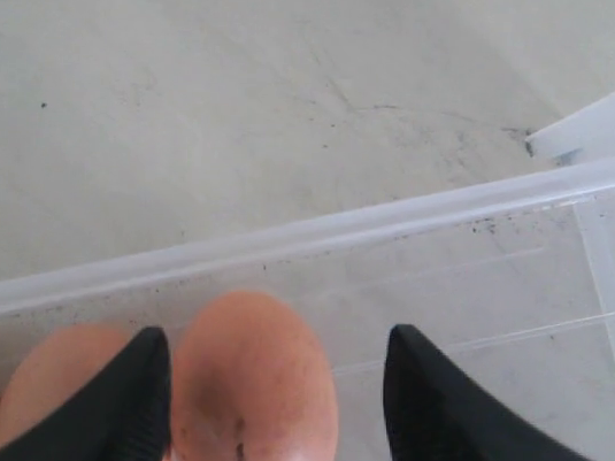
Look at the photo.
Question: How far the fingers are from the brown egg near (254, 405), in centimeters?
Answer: Approx. 1.4 cm.

